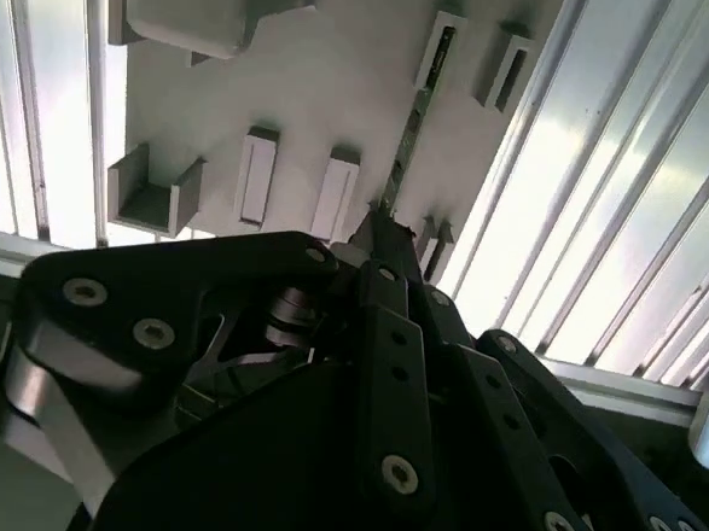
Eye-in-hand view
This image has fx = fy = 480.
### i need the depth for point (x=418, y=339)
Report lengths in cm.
I'd estimate 9.9 cm.

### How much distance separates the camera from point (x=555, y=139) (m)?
Depth: 0.271 m.

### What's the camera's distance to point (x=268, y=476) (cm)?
6.5 cm, roughly.

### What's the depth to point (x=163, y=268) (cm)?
That's 8.7 cm.

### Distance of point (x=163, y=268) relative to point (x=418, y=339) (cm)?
I'd say 5.2 cm.

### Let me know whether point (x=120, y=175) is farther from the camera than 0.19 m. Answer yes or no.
Yes

